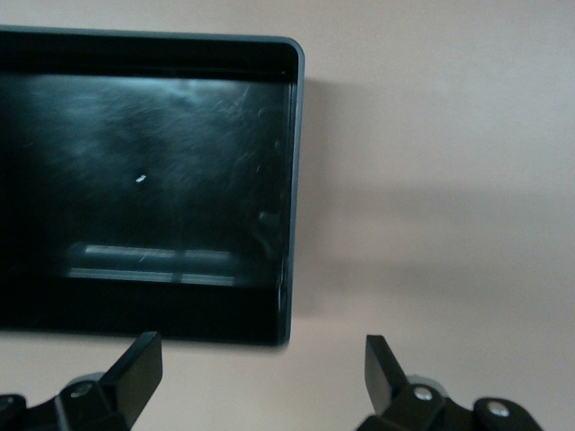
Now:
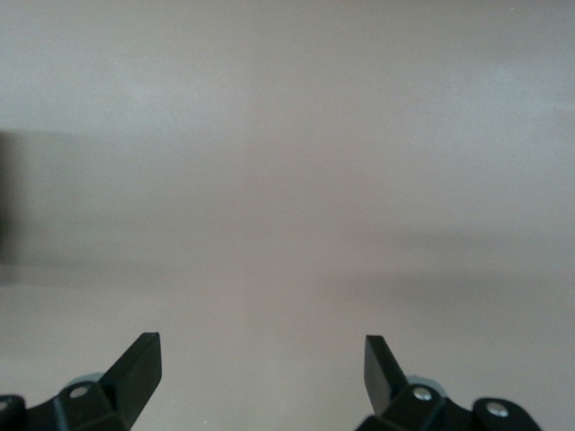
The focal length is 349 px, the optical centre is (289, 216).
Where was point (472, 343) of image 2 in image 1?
hidden
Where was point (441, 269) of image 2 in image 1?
[494, 316]
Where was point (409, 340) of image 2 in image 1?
hidden
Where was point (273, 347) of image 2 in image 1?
[249, 406]
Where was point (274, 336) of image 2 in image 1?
[251, 391]
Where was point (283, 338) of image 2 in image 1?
[263, 394]
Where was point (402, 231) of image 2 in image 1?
[444, 260]
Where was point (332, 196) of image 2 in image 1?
[345, 205]
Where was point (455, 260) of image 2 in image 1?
[516, 305]
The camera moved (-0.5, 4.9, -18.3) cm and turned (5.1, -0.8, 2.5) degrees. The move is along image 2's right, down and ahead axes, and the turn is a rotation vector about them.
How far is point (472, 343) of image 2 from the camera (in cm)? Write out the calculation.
In image 1: hidden, so can't triangulate
Estimated depth ≈ 57.2 cm
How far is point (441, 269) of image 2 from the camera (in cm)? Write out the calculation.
In image 1: (494, 316)
Lens distortion: small
With the camera's turn undone = (494, 316) rotated by (-5.1, 0.8, -2.5) degrees = (512, 342)
Disparity in y = 342 − 269 = 73 px
Pixels from centre = 342 − 216 = 126 px
Depth = (focal length × move down − pixels from centre × move ahead) ÷ disparity = (349 × 4.9 − 126 × (-18.3)) ÷ 73 = (1710.1 − (-2305.8)) ÷ 73 = 4015.9 ÷ 73 = 55.0 cm
